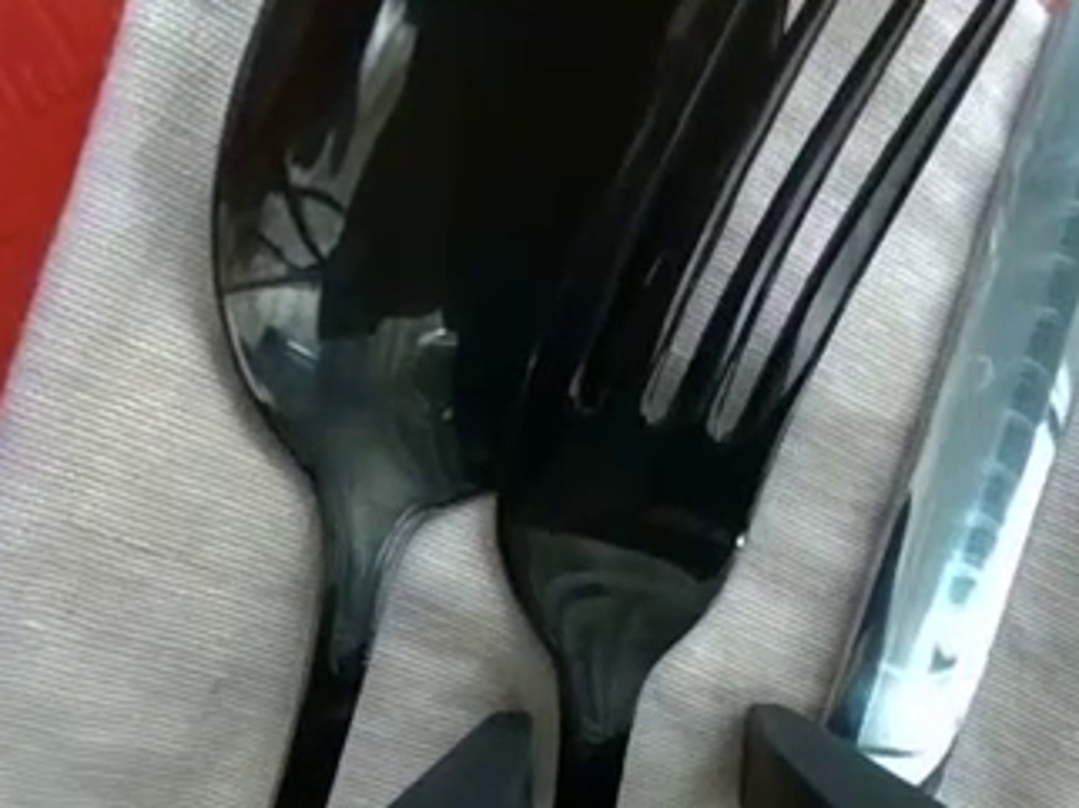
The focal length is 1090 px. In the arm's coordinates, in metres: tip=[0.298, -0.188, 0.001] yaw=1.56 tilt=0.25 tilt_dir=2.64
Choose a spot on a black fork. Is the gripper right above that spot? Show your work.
Black fork: at (618, 578)
Spot straight below the gripper: (630, 748)
Gap right in the image ≈ -0.003 m
Gap up in the image ≈ 0.018 m
Image right, in the arm's axes = (cos(yaw), sin(yaw)) = (cos(1.56), sin(1.56)) = (0.011, 1.000)
Image up, in the arm's axes = (-sin(yaw), cos(yaw)) = (-1.000, 0.011)
Move = gap right × image right + gap up × image up = -0.003 × (0.011, 1.000) + 0.018 × (-1.000, 0.011) = (-0.018, -0.003) m
Goal = tip + move = (0.298, -0.188) + (-0.018, -0.003) = (0.280, -0.191) m
Distance to move = √((-0.018)² + (-0.003)²) = 0.018 m
Lined up (within 0.02 m)? 0.018 < 0.02, so yes
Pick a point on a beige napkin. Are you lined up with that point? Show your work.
Beige napkin: at (75, 631)
Spot straight below the gripper: (630, 748)
Gap right in the image ≈ -0.051 m
Gap up in the image ≈ 0.014 m
Image right, in the arm's axes = (cos(yaw), sin(yaw)) = (cos(1.56), sin(1.56)) = (0.011, 1.000)
Image up, in the arm's axes = (-sin(yaw), cos(yaw)) = (-1.000, 0.011)
Move = gap right × image right + gap up × image up = -0.051 × (0.011, 1.000) + 0.014 × (-1.000, 0.011) = (-0.015, -0.051) m
Goal = tip + move = (0.298, -0.188) + (-0.015, -0.051) = (0.283, -0.239) m
Distance to move = √((-0.015)² + (-0.051)²) = 0.053 m
Lined up (within 0.02 m)? 0.053 ≥ 0.02, so no
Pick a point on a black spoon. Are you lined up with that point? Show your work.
Black spoon: at (343, 263)
Spot straight below the gripper: (630, 748)
Gap right in the image ≈ -0.027 m
Gap up in the image ≈ 0.046 m
Image right, in the arm's axes = (cos(yaw), sin(yaw)) = (cos(1.56), sin(1.56)) = (0.011, 1.000)
Image up, in the arm's axes = (-sin(yaw), cos(yaw)) = (-1.000, 0.011)
Move = gap right × image right + gap up × image up = -0.027 × (0.011, 1.000) + 0.046 × (-1.000, 0.011) = (-0.046, -0.026) m
Goal = tip + move = (0.298, -0.188) + (-0.046, -0.026) = (0.252, -0.214) m
Distance to move = √((-0.046)² + (-0.026)²) = 0.053 m
Lined up (within 0.02 m)? 0.053 ≥ 0.02, so no
